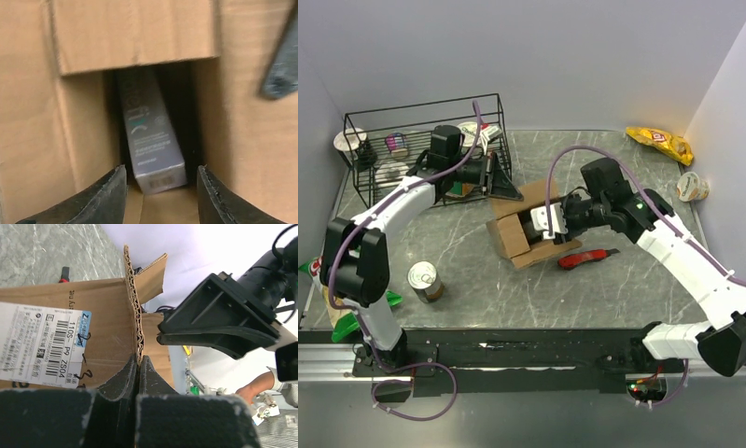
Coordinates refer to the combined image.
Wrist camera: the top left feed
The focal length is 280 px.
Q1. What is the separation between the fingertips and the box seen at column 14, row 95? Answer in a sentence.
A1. From the fingertips, the distance to the box seen at column 14, row 95 comes to 8.3 cm.

